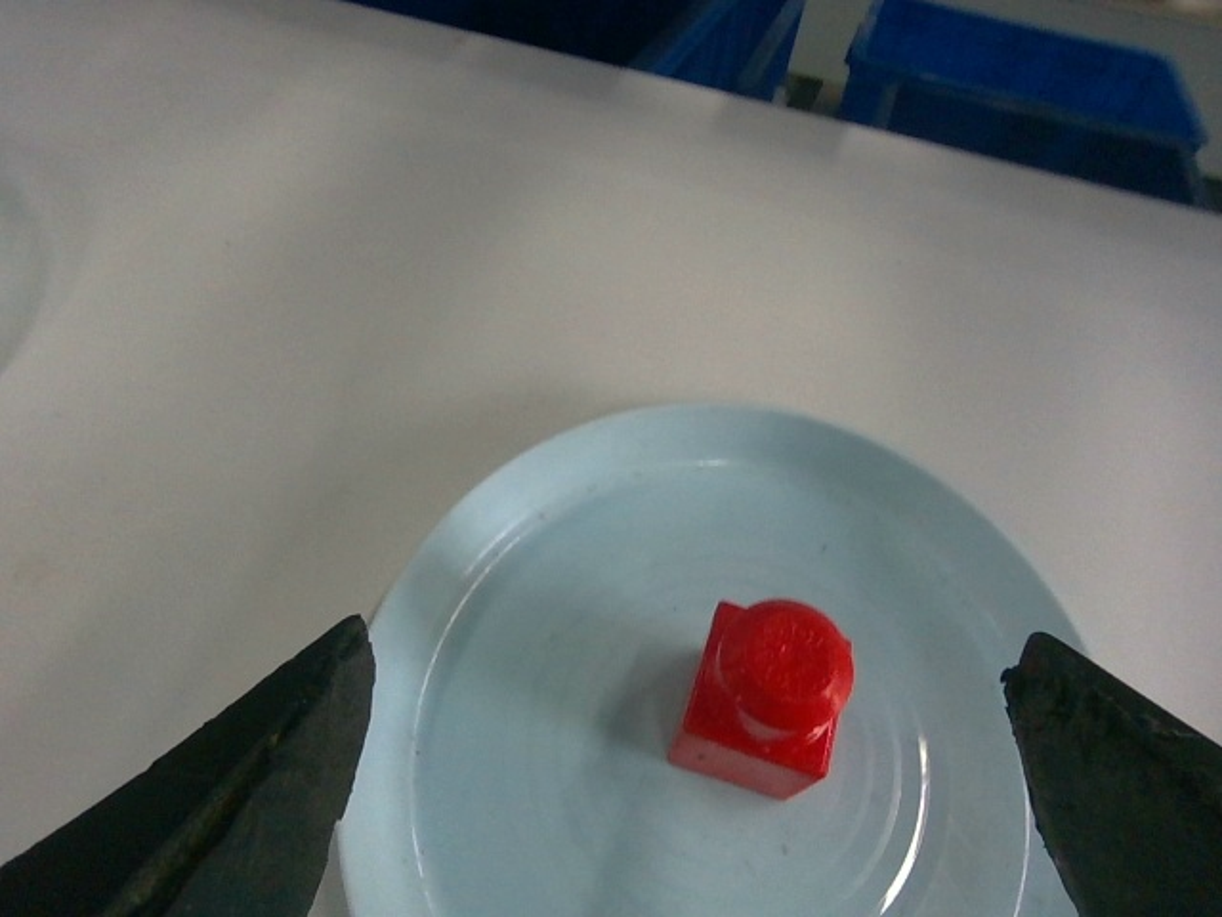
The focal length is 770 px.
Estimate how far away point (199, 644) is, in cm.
21.0
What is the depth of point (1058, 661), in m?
0.092
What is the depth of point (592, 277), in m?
0.289
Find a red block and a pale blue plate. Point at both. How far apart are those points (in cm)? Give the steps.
Red block: pixel (768, 692), depth ≈ 15.0 cm
Pale blue plate: pixel (554, 631), depth ≈ 21.0 cm
Difference in the image plane ≈ 4.8 cm
Depth difference = 21.0 - 15.0 = 6.0 cm
Distance = √(difference in the image plane² + depth difference²) = √(4.8² + 6.0²) = 7.7 cm
